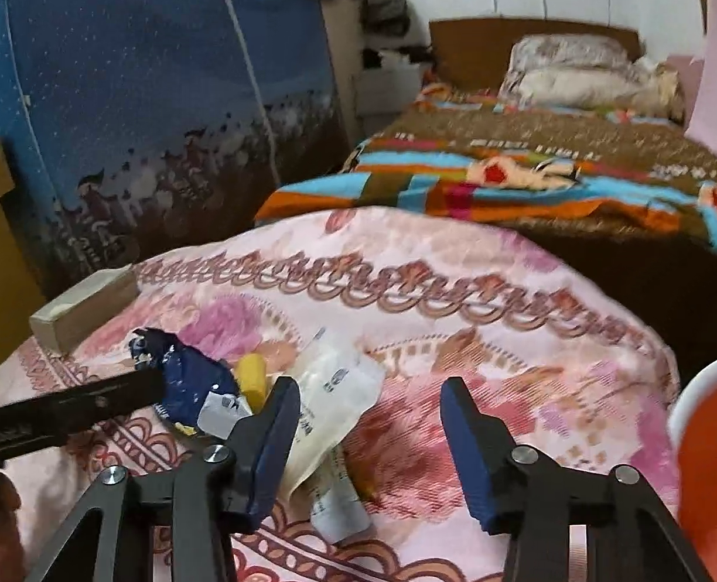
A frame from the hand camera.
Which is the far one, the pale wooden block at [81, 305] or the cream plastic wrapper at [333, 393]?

pale wooden block

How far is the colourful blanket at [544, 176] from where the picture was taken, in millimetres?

687

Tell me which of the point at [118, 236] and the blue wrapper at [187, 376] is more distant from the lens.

point at [118, 236]

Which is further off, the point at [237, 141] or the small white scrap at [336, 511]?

point at [237, 141]

